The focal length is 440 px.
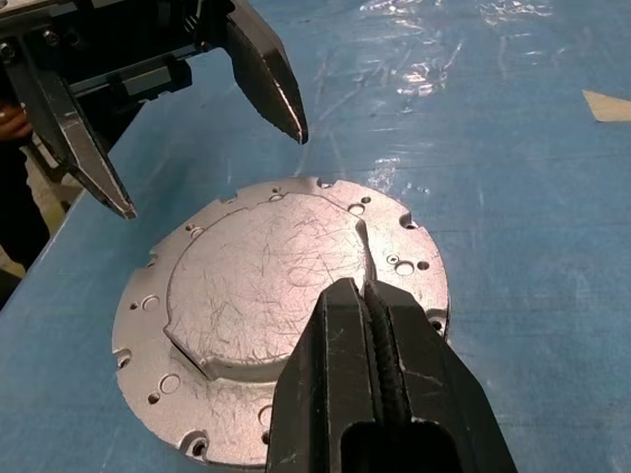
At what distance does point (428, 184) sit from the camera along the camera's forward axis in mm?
202

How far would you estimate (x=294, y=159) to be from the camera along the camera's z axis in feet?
0.762

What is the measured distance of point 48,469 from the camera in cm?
14.6

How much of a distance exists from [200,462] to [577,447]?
104 millimetres

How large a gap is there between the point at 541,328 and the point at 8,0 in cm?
20.3

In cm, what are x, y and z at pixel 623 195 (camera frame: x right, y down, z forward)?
(12.6, -1.7, 17.9)

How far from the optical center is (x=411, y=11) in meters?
0.324

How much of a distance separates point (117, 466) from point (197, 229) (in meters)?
0.084

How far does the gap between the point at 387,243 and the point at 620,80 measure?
0.189m

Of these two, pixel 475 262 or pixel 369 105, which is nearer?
pixel 475 262

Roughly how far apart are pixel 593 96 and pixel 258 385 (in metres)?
0.221

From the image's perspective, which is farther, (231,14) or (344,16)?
(344,16)

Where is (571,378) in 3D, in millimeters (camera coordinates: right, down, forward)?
(80, 44, 136)

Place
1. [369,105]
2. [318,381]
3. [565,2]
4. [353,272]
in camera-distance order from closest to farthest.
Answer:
[318,381], [353,272], [369,105], [565,2]

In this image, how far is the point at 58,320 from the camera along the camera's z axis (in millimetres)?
188

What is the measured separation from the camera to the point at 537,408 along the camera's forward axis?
0.431 ft

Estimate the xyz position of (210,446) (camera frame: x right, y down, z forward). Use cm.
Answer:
(-2.4, 4.8, 9.8)

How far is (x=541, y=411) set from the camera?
0.131 m

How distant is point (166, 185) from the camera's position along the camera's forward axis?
23.7 cm

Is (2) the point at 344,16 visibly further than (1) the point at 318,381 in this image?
Yes

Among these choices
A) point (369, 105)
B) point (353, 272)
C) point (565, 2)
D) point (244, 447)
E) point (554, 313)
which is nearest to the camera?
point (244, 447)

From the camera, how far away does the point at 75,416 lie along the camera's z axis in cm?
15.7

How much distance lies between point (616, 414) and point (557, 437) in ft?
0.063
